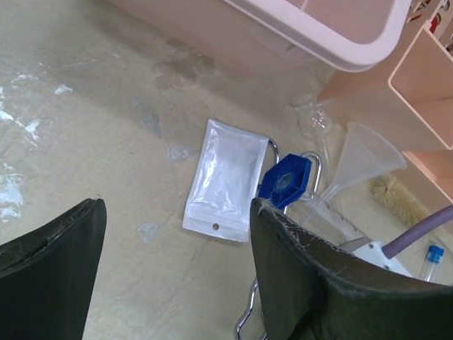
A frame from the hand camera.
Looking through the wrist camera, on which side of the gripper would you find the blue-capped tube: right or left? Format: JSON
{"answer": "right"}
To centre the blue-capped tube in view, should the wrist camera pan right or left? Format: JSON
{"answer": "right"}
